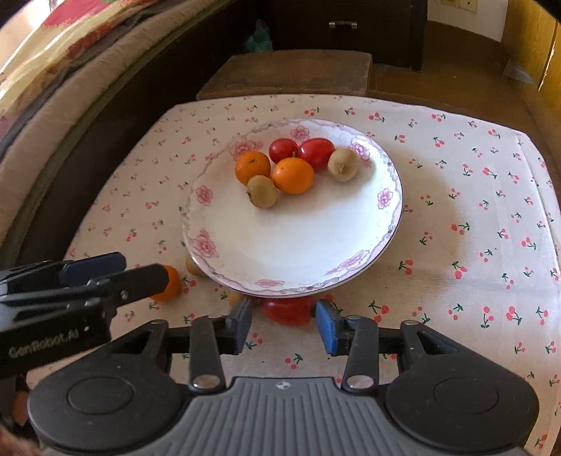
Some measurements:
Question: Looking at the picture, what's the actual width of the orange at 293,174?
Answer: 3.5 cm

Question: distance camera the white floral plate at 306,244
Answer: 21.1 cm

